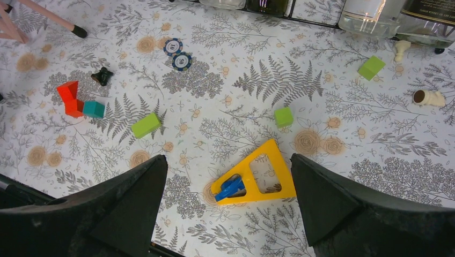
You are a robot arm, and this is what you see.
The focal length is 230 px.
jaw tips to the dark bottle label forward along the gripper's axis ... 25cm
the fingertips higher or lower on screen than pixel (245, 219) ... Higher
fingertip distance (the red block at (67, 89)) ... 45cm
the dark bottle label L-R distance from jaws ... Right by 28cm
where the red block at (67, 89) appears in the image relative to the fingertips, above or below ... Above
